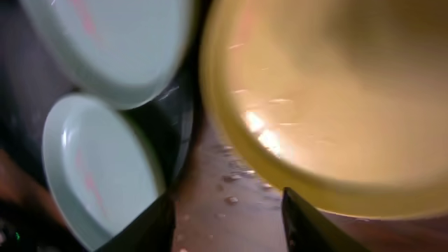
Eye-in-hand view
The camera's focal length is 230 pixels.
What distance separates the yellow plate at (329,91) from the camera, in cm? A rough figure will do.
The camera is 15 cm from the yellow plate at (329,91).
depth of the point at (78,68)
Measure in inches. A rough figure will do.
9 in or so.
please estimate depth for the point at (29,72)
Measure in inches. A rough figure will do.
Its depth is about 11 in.
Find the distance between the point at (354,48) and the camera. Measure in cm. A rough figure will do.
13 cm from the camera.
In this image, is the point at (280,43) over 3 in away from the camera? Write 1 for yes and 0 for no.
1
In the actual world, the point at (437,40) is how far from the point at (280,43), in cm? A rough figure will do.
I get 8 cm.
